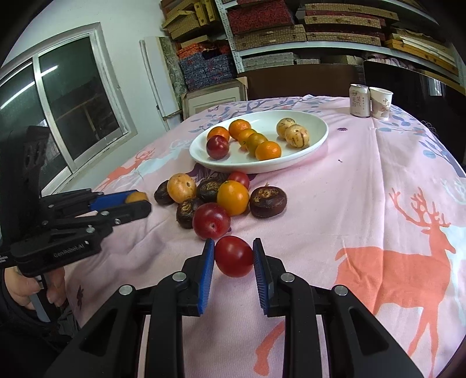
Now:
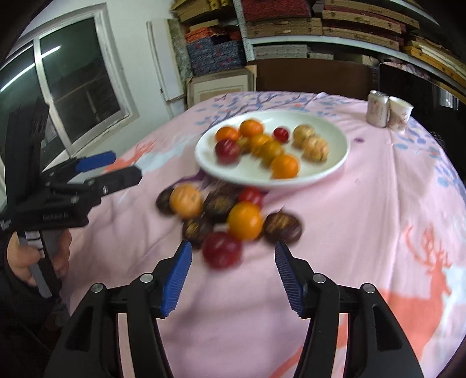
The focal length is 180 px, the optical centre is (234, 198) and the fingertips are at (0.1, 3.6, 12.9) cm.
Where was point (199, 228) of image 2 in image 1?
[192, 207]
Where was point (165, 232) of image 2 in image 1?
[163, 218]
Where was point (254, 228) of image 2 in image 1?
[241, 201]
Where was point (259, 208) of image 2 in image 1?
[246, 187]
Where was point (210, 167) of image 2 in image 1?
[202, 160]
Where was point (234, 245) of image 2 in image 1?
[222, 215]
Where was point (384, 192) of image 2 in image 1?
[367, 166]
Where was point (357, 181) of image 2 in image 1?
[340, 160]
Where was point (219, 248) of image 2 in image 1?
[207, 216]
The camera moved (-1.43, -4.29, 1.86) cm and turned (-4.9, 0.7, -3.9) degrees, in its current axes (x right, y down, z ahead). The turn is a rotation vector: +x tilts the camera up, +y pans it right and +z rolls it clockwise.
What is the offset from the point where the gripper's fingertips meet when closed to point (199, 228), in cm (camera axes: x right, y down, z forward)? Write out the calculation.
In image 1: (192, 207)
Lens distortion: small
Corrected for the turn = (192, 207) rotated by (4.9, -0.7, 3.9) degrees = (190, 189)
Disparity in y = 189 - 228 = -39 px
Pixels from centre = 189 - 198 = -9 px
Depth = (focal length * move down - pixels from centre * move ahead) / disparity = (180 * (-4.29) - (-9) * 1.86) / (-39) = (-772.2 - (-16.74)) / (-39) = -755.46 / (-39) = 19.4 cm
Right of the camera = (x - centre x) * depth / focal length = (199 - 234) * 19.4 / 180 = -3.8 cm
Down from the camera = (y - centre y) * depth / focal length = (228 - 198) * 19.4 / 180 = 3.2 cm
From the fingertips = (right, down, depth) - fingertips = (-3.8, 3.2, 19.4) - (0.1, 3.6, 12.9) = (-3.9, -0.4, 6.5) cm
If I closed now, would that point be between the fingertips? no
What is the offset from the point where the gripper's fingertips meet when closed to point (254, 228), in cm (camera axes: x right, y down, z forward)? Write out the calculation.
In image 1: (241, 201)
Lens distortion: small
Corrected for the turn = (241, 201) rotated by (4.9, -0.7, 3.9) degrees = (239, 186)
Disparity in y = 186 - 228 = -42 px
Pixels from centre = 186 - 198 = -12 px
Depth = (focal length * move down - pixels from centre * move ahead) / disparity = (180 * (-4.29) - (-12) * 1.86) / (-42) = (-772.2 - (-22.32)) / (-42) = -749.88 / (-42) = 17.9 cm
Right of the camera = (x - centre x) * depth / focal length = (254 - 234) * 17.9 / 180 = 2.0 cm
Down from the camera = (y - centre y) * depth / focal length = (228 - 198) * 17.9 / 180 = 3.0 cm
From the fingertips = (right, down, depth) - fingertips = (2.0, 3.0, 17.9) - (0.1, 3.6, 12.9) = (1.9, -0.6, 5.0) cm
If I closed now, would that point be between the fingertips? no
